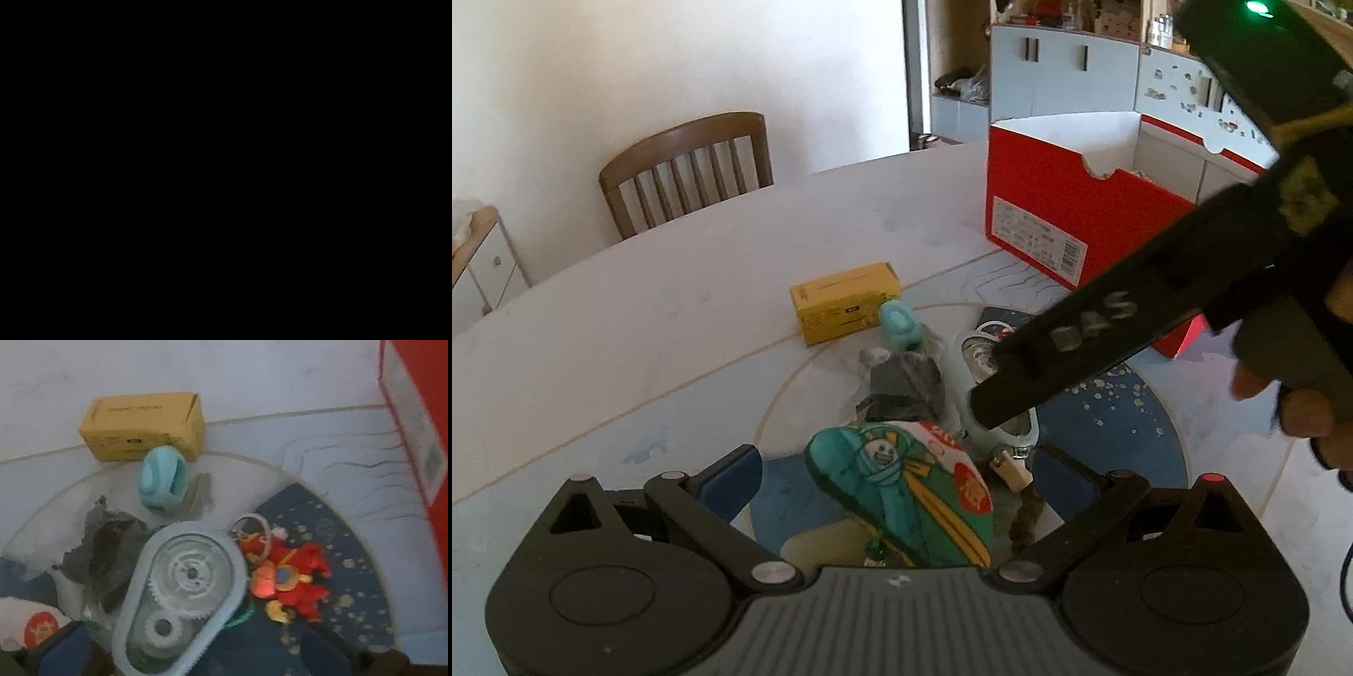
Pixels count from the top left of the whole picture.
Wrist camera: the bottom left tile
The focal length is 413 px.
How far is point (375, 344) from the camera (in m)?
0.28
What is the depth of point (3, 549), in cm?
25.8
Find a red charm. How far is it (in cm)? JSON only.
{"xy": [287, 578], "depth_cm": 18.9}
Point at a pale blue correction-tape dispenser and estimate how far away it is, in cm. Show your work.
Pixel: (179, 602)
Opposite edges: (126, 593), (222, 629)
Span in the image = √((222 − 126)² + (629 − 593)²) = 103 px
Real span ≈ 4.6 cm
Distance = focal length × real span / span in the image = 413 × 4.6 / 103 = 18.4 cm
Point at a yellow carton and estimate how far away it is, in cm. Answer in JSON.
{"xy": [143, 425], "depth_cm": 23.7}
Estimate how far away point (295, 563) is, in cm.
19.3
